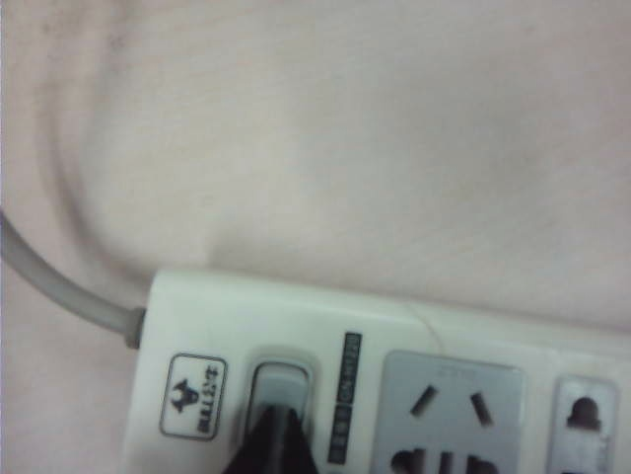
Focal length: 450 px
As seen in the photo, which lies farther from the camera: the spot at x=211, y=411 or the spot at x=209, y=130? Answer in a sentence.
My answer is the spot at x=209, y=130.
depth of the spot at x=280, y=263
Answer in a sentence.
I'd say 13.1 centimetres.
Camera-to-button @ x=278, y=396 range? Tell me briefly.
Roughly 9.2 centimetres from the viewpoint.
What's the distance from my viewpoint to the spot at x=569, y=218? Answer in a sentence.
It's 13.8 centimetres away.
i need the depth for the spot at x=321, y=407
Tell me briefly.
Roughly 9.3 centimetres.
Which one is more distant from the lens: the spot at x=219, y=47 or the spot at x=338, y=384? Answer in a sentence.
The spot at x=219, y=47 is the more distant one.
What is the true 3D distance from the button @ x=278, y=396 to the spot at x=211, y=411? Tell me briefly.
1.4 centimetres
